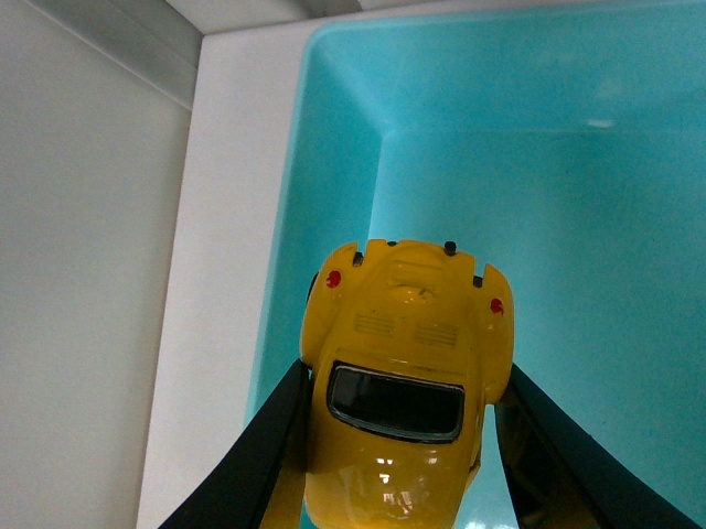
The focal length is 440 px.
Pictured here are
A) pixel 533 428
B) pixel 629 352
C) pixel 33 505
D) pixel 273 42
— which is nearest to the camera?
pixel 533 428

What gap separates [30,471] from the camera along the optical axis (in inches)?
10.97

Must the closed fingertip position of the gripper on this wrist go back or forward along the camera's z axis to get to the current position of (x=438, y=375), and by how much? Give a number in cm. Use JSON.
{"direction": "back", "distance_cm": 2.6}

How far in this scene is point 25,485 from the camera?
277 millimetres

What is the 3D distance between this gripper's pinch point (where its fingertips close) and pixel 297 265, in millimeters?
128

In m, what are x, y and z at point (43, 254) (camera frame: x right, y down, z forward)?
(-0.193, -0.011, 0.273)

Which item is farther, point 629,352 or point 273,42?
point 273,42

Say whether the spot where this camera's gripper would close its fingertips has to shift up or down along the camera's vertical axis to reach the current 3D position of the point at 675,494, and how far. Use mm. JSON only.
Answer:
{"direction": "down", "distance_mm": 93}

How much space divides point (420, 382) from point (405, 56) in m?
0.182

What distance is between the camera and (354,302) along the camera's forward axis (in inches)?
3.23

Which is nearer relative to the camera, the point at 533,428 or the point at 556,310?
the point at 533,428

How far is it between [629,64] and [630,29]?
0.079 ft

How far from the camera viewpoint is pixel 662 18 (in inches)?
6.34

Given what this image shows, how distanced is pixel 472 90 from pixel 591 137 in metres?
0.081

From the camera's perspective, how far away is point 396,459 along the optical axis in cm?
7.6

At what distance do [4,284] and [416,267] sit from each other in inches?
10.85

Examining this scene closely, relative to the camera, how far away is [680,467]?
0.734ft

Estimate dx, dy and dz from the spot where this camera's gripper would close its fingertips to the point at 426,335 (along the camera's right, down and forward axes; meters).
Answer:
(0.004, -0.010, -0.024)

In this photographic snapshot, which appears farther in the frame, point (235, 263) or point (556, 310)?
point (235, 263)

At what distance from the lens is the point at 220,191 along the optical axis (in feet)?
1.132

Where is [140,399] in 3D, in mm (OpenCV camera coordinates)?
(-170, 103, 351)

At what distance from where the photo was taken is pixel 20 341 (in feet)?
0.872

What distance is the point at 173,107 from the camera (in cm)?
35.2

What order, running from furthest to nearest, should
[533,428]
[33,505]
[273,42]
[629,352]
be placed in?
[273,42] > [33,505] > [629,352] > [533,428]

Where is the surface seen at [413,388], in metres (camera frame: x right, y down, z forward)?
(0.010, 0.020, 0.076)

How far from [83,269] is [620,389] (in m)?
0.340
